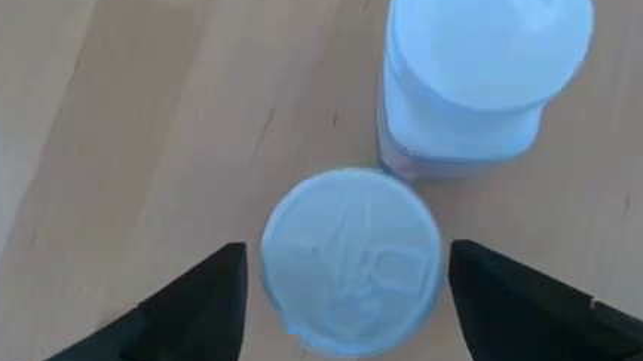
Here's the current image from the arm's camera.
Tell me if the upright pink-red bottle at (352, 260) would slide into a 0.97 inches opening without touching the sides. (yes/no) no
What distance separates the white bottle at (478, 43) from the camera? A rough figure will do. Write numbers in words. four inches
